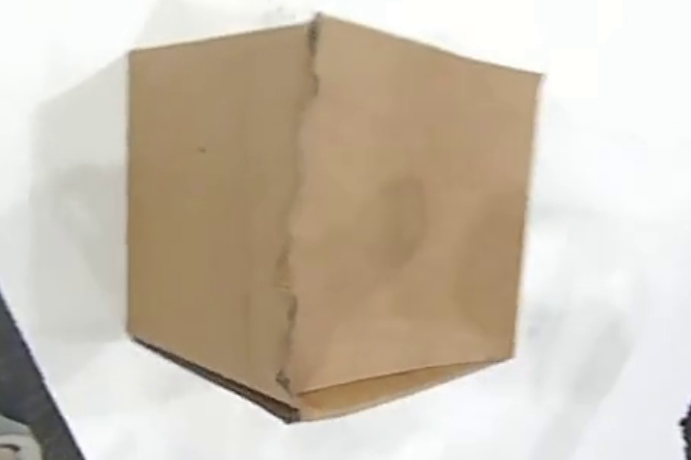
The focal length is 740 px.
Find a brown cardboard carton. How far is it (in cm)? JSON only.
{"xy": [330, 182], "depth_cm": 15.2}
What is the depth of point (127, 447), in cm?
21.8
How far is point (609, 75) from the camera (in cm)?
37.0
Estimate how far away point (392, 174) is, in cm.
16.3
